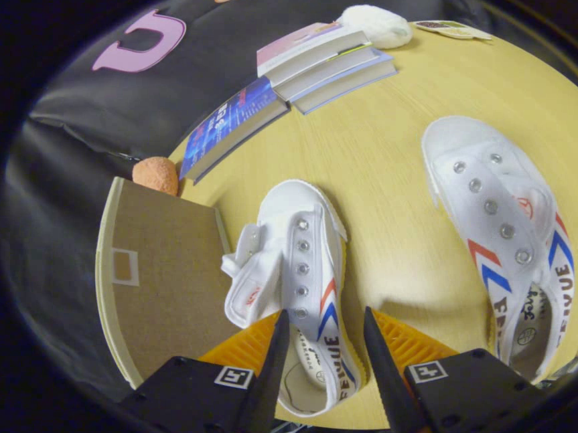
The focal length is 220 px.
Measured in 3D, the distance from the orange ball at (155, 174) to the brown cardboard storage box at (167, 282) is 13.6 in.
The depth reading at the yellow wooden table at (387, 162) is 7.7 in.
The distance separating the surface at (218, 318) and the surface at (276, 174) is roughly 8.4 in.
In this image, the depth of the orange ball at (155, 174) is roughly 16.6 in.
